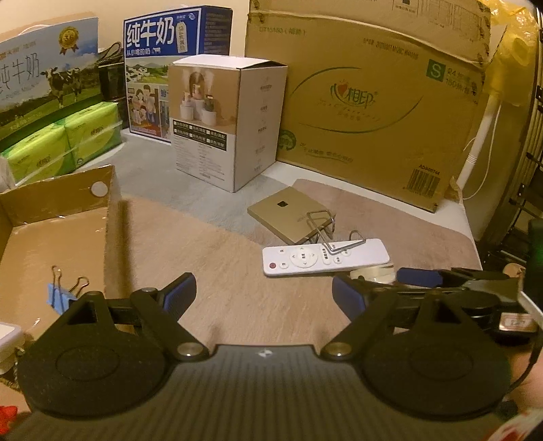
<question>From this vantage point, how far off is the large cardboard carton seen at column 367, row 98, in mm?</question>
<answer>340mm</answer>
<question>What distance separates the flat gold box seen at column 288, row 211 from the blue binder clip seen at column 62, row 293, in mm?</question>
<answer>292mm</answer>
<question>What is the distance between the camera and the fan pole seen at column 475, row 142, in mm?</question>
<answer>625mm</answer>
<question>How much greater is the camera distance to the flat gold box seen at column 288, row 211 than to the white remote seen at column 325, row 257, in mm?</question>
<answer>69mm</answer>
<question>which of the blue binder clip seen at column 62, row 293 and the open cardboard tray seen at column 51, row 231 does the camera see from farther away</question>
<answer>the open cardboard tray</answer>
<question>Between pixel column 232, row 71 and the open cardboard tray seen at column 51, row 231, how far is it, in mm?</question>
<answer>324mm</answer>
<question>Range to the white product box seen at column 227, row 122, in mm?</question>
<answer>310mm</answer>
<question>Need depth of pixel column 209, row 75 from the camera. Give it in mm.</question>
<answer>281mm</answer>
